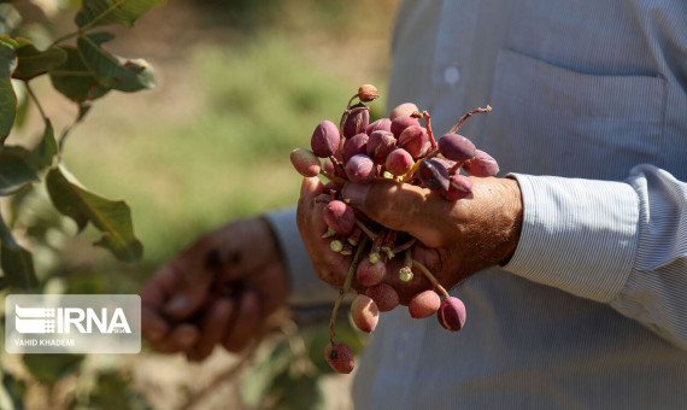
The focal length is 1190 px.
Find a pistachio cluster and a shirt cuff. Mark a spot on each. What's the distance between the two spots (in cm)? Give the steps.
Pistachio cluster: at (377, 241), depth ≈ 64.8 cm
Shirt cuff: at (576, 234), depth ≈ 71.3 cm
Gap in the image plane ≈ 12.1 cm
Depth gap = 71.3 - 64.8 = 6.5 cm
Distance = √(gap in the image plane² + depth gap²) = √(12.1² + 6.5²) = 13.7 cm
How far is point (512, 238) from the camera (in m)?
0.702
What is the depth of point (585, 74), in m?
0.781
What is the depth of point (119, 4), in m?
0.760
